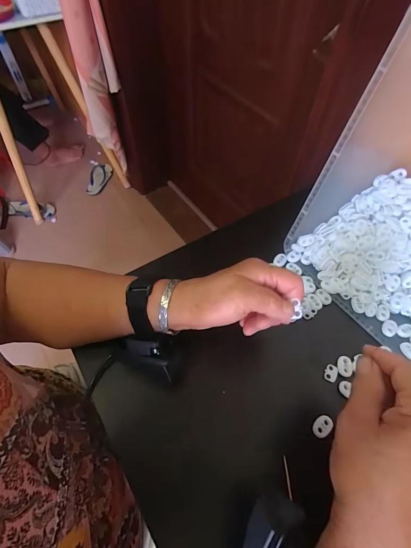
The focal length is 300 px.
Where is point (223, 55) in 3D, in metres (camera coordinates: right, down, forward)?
(0.061, -0.752, 1.027)

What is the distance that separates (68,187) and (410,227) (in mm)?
1567

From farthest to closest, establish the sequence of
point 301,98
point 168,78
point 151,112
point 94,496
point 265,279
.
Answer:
point 151,112 > point 168,78 > point 301,98 > point 94,496 > point 265,279

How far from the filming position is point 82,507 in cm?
28.4

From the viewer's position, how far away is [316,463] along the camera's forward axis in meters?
0.332

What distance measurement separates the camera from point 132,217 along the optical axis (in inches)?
61.56

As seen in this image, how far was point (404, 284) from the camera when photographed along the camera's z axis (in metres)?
0.375

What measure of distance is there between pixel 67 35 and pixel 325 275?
3.738 ft

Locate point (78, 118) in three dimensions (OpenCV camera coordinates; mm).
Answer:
(-804, -989, 1896)

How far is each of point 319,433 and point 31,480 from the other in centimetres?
25.7

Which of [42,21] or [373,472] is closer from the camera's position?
[373,472]

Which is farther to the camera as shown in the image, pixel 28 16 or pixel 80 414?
pixel 28 16

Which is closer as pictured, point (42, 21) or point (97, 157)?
point (42, 21)

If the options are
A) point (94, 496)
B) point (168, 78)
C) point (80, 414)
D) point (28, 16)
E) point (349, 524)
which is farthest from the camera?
point (168, 78)

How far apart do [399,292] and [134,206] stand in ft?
4.571

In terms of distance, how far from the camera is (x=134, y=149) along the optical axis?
1.436 meters

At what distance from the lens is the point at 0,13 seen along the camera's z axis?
92.6cm

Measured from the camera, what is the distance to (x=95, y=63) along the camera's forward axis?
3.364 feet

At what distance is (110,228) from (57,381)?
1274mm

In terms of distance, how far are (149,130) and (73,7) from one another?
1.768ft

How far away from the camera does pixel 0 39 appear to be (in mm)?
1517

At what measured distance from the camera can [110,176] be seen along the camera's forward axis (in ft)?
5.188

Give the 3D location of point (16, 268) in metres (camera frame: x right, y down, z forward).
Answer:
(-0.198, -0.005, 0.313)
